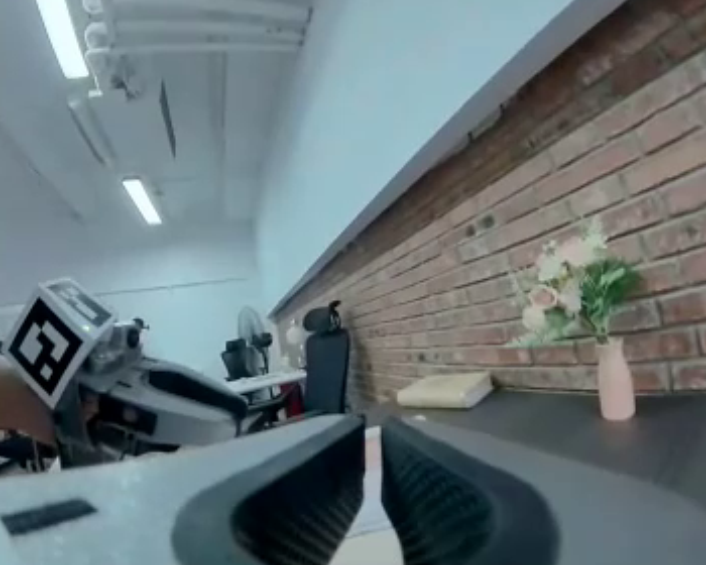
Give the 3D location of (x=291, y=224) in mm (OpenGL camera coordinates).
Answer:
(-464, 427, -2253)

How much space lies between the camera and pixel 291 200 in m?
2.187

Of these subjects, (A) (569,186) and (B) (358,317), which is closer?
(A) (569,186)

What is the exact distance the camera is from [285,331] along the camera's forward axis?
3.768 meters

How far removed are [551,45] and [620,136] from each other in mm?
214

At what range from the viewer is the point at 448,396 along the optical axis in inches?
27.82

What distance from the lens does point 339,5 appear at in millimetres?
1088

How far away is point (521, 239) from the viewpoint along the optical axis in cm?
65.0

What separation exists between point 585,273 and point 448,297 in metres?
0.578

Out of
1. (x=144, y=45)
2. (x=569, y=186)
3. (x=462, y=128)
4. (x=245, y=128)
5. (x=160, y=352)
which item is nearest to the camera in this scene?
(x=569, y=186)

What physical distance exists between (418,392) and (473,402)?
158 millimetres

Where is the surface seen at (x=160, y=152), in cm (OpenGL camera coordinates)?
(-174.1, 113.5, -239.9)

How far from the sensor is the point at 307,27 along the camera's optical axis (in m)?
1.520

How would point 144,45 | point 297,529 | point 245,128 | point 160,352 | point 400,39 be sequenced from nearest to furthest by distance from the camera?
point 297,529, point 400,39, point 144,45, point 245,128, point 160,352

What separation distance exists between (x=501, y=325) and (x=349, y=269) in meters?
1.031

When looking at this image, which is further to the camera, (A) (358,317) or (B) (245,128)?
(B) (245,128)

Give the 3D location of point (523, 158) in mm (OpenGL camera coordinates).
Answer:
(392, 289, -609)

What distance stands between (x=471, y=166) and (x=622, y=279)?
510 mm

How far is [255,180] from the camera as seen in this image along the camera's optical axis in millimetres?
3815

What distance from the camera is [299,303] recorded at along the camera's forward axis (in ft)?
9.537

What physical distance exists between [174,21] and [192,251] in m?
3.718

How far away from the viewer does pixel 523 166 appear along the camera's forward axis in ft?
2.007

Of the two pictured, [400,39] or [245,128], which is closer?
[400,39]
